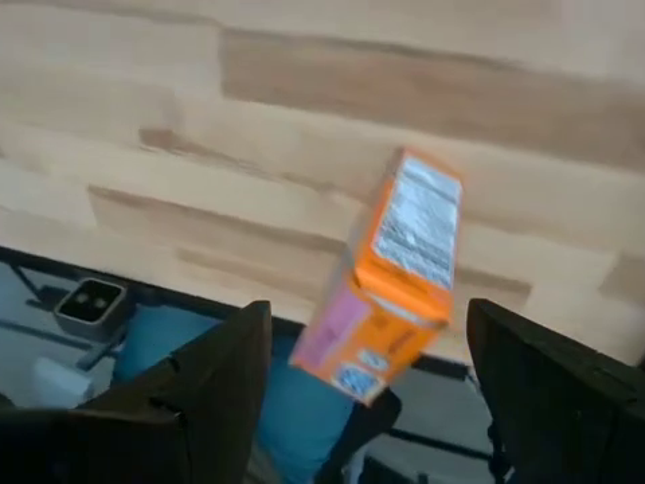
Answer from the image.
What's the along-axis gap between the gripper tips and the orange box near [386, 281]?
0.055m
